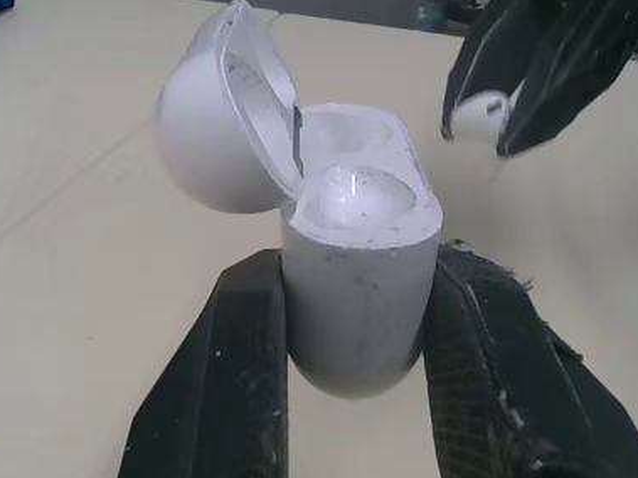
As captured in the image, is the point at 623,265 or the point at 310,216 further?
the point at 623,265

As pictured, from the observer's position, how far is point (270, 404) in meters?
0.06

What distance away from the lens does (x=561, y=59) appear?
7.20 inches

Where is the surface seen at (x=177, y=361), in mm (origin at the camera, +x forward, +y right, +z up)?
(71, -15, -13)

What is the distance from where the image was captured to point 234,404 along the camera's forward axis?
0.210 ft

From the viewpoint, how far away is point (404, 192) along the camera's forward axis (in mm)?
84

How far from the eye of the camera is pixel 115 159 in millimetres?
368

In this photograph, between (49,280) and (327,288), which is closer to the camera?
(327,288)

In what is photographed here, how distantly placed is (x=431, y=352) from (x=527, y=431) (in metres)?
0.02

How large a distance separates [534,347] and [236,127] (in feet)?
0.13

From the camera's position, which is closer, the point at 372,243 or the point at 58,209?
the point at 372,243

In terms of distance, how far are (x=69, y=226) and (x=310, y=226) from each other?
0.848 feet

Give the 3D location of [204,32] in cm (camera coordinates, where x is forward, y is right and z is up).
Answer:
(9.0, -1.6, 2.8)

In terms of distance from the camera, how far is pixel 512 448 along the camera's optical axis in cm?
6.2

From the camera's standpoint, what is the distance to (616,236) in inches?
13.70

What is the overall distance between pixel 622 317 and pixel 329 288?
0.823 feet

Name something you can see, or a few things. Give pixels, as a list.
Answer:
- white earbud [480,115]

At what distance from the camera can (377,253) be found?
0.07 metres
